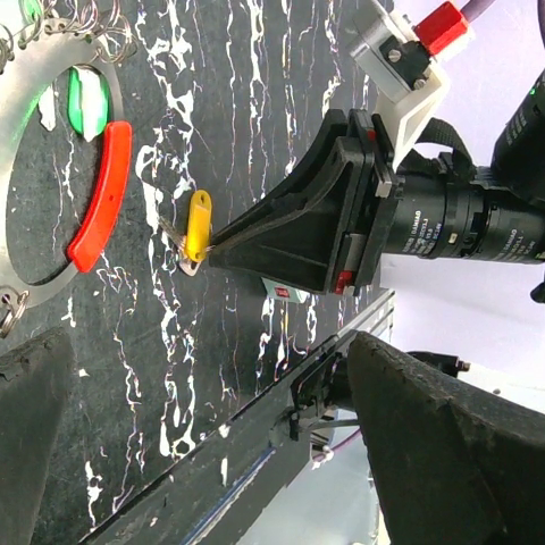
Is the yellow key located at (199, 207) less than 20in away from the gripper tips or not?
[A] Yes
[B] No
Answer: [A] Yes
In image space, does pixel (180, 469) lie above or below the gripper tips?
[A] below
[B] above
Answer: [A] below
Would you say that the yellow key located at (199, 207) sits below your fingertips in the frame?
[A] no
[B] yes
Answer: [A] no
